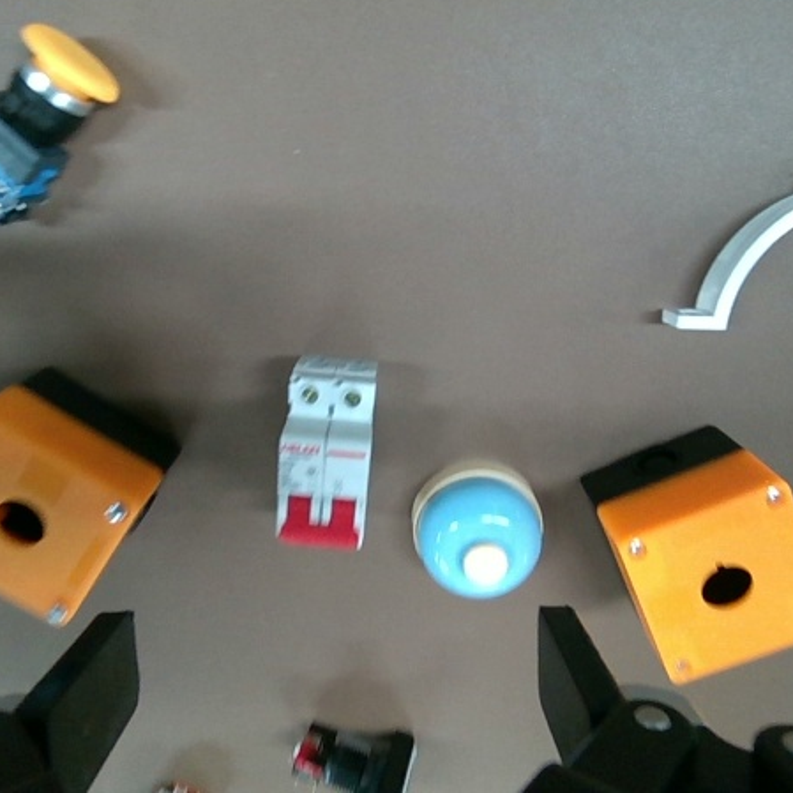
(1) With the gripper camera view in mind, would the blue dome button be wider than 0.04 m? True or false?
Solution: True
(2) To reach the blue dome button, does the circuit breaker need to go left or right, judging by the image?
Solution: Right
